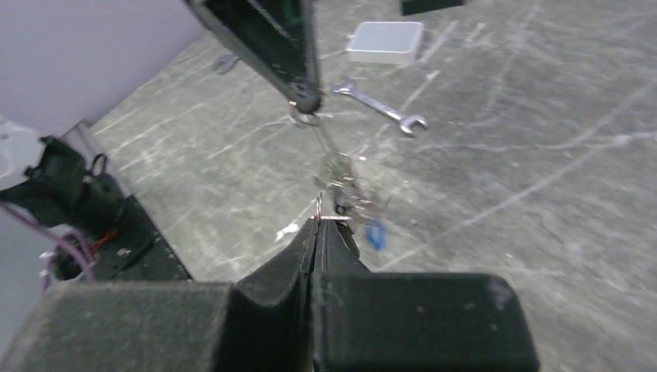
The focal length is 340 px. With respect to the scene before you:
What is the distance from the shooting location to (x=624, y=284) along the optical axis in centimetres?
29.3

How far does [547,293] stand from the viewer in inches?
12.00

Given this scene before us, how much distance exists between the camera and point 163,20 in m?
0.675

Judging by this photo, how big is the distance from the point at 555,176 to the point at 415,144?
0.157 metres

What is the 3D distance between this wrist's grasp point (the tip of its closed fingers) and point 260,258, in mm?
279

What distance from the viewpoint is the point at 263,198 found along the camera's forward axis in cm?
45.1

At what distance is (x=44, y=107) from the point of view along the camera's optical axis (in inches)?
24.41

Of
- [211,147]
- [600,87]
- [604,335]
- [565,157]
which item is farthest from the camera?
[211,147]

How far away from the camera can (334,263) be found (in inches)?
3.58

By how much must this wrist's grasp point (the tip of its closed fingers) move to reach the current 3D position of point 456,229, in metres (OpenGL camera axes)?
(0.136, -0.029, -0.209)

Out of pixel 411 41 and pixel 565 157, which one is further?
pixel 411 41

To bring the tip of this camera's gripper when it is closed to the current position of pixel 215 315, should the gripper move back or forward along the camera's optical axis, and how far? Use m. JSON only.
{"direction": "back", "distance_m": 0.117}

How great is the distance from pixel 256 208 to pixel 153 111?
340 mm

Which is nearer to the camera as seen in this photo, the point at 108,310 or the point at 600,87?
the point at 108,310

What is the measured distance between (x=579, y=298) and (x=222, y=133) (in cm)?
50.1

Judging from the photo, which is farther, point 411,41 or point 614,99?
point 411,41

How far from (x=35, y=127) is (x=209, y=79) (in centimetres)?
34.3

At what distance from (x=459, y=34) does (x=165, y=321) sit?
1.867ft

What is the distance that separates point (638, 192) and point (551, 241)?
0.324 feet

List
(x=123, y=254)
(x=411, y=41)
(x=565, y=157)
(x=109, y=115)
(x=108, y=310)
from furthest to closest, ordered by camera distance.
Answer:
(x=109, y=115), (x=411, y=41), (x=123, y=254), (x=565, y=157), (x=108, y=310)

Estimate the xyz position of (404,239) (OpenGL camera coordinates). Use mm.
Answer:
(77, -60, -368)

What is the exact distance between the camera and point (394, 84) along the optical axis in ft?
1.607

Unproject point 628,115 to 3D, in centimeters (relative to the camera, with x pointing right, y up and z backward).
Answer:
(32.7, 7.7, -36.9)

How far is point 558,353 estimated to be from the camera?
28.1 centimetres

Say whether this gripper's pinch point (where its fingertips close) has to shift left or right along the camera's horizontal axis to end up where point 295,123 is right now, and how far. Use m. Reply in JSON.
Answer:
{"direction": "left", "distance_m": 0.052}

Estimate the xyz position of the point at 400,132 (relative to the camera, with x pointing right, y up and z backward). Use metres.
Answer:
(0.087, 0.068, -0.441)

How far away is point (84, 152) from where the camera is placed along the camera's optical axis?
618mm
